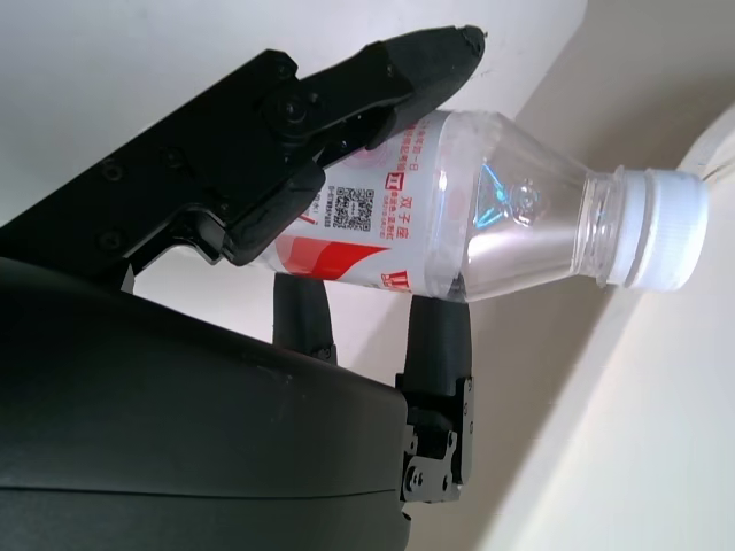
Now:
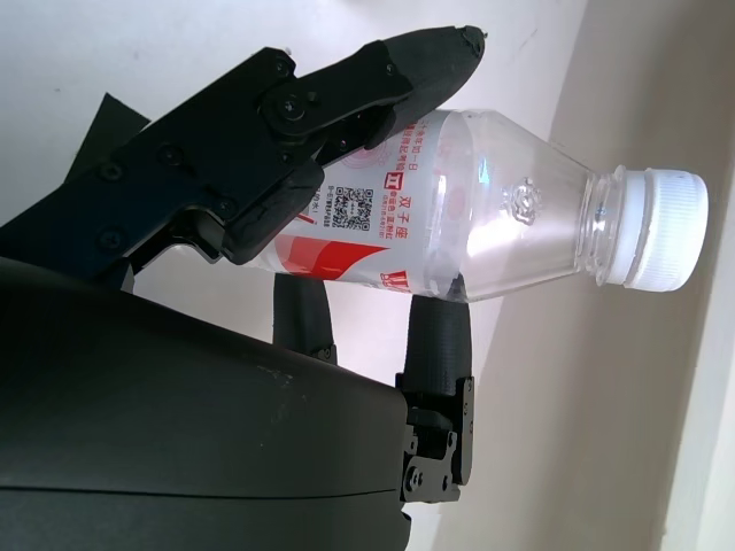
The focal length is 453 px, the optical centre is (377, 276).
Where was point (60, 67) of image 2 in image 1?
out of view
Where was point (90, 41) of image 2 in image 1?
out of view
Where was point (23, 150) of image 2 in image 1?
out of view
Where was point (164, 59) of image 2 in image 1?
out of view
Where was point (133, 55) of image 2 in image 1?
out of view
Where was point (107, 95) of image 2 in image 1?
out of view
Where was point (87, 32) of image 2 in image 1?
out of view
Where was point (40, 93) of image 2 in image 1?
out of view
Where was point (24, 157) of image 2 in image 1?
out of view
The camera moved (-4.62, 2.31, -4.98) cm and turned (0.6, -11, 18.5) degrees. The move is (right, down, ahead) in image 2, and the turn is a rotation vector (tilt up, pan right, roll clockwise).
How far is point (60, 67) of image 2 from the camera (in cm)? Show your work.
In image 1: out of view, so can't triangulate
Depth by eye ≈ 15.3 cm
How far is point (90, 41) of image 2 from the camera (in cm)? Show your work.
In image 1: out of view, so can't triangulate
Depth by eye ≈ 15.9 cm
